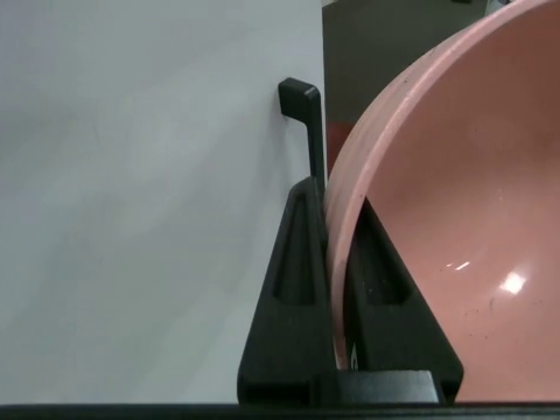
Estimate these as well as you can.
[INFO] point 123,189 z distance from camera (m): 0.155
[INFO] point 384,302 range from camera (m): 0.079
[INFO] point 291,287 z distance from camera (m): 0.084
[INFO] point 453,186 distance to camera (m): 0.149
